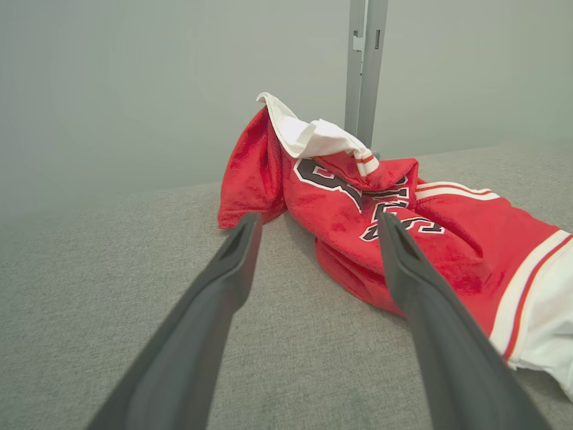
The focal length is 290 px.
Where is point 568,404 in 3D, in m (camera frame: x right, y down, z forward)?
(0.161, 0.109, 0.151)

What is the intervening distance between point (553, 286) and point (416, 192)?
0.130 meters

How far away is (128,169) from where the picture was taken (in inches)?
25.33

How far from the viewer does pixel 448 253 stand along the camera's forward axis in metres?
0.207

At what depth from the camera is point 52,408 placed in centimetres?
17.5

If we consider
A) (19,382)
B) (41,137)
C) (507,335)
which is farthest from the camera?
(41,137)

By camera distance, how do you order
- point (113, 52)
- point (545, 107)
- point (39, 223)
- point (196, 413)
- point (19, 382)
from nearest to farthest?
point (196, 413) → point (19, 382) → point (39, 223) → point (113, 52) → point (545, 107)

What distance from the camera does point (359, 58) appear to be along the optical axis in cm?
58.4

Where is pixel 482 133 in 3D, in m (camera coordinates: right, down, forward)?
(0.524, -0.218, 0.732)

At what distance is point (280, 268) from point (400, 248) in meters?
0.165

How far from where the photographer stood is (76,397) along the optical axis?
18.0 centimetres

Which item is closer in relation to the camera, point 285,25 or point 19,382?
point 19,382

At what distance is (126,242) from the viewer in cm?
28.9

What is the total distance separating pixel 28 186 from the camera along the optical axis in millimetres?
627

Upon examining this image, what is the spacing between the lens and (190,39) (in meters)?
0.519

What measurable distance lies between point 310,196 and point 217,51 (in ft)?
1.440

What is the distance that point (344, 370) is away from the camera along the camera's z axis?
177 millimetres

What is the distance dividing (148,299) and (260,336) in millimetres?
96

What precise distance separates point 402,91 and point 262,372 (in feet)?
2.158

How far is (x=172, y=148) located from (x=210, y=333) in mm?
630

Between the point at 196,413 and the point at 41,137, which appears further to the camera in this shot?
the point at 41,137

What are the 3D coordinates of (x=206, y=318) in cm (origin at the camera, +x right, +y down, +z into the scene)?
(-1.9, 2.4, 7.0)
